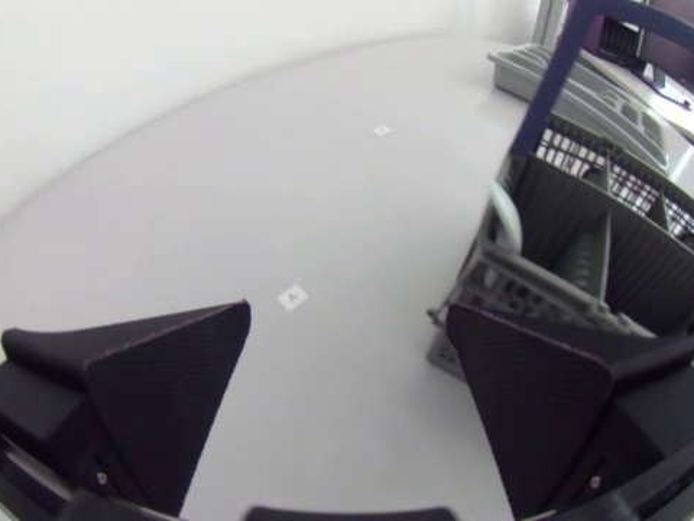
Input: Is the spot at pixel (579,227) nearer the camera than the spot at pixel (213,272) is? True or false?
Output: true
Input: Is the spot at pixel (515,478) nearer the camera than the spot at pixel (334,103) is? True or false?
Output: true
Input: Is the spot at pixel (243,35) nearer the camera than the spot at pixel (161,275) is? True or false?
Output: false
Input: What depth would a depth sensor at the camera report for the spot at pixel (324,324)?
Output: approximately 21.5 cm
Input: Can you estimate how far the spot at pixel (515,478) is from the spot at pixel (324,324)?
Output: approximately 16.6 cm
